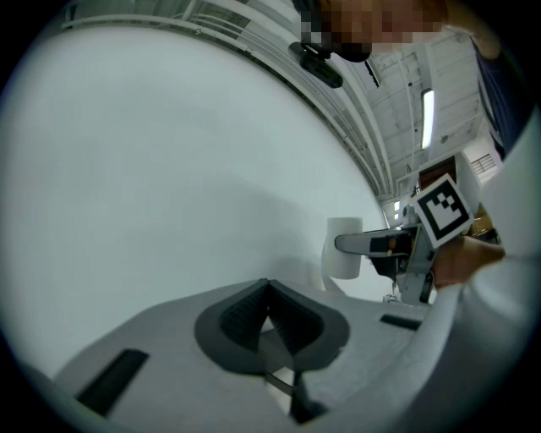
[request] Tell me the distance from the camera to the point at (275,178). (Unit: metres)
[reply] From the viewpoint of this photo, the point at (275,178) is 0.33 metres away.
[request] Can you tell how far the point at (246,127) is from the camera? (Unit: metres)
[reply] Seen from the camera, the point at (246,127) lies at a depth of 0.32 metres.
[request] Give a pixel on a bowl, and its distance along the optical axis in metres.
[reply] No bowl in view, so I can't say.
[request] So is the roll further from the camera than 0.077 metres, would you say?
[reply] Yes
